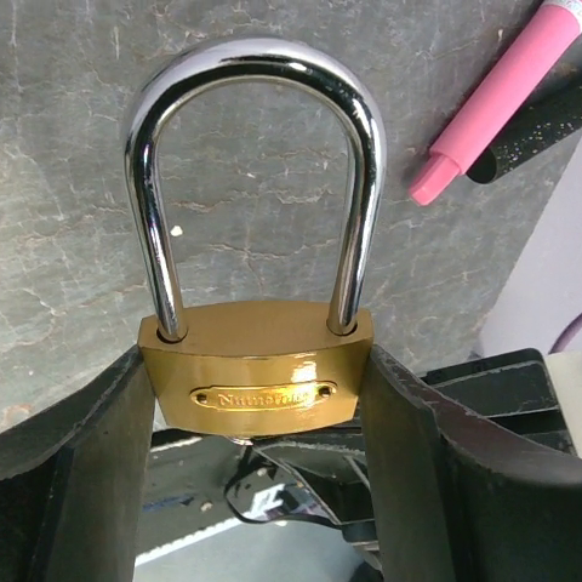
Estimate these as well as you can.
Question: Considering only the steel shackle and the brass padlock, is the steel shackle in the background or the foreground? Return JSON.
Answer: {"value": "the foreground"}

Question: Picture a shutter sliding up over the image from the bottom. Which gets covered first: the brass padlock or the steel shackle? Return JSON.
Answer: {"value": "the brass padlock"}

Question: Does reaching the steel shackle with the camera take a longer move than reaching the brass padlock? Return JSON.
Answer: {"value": "no"}

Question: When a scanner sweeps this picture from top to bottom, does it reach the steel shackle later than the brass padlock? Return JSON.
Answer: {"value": "no"}

